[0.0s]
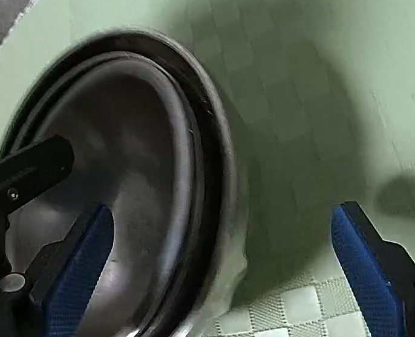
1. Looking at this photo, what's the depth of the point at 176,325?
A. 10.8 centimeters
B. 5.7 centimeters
A. 10.8 centimeters
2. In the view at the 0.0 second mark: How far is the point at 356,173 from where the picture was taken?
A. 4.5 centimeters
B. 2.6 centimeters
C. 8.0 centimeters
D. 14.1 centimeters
D. 14.1 centimeters
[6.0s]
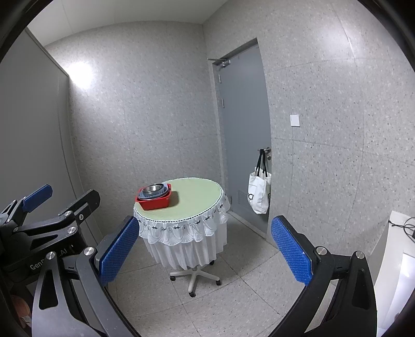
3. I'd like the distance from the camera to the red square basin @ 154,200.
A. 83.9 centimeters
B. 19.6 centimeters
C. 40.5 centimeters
A. 83.9 centimeters
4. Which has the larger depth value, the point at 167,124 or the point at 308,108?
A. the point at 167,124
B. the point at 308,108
A. the point at 167,124
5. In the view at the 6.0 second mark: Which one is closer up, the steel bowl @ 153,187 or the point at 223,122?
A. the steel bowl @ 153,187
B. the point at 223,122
A. the steel bowl @ 153,187
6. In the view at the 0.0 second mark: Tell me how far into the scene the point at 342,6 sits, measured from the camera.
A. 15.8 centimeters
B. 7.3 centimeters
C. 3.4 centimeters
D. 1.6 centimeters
A. 15.8 centimeters
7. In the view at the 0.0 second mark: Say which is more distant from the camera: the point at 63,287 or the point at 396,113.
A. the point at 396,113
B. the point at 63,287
A. the point at 396,113
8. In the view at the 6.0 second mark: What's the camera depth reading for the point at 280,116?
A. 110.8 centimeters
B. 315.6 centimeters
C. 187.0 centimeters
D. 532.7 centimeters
A. 110.8 centimeters
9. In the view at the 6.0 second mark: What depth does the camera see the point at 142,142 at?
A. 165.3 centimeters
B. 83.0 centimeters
A. 165.3 centimeters
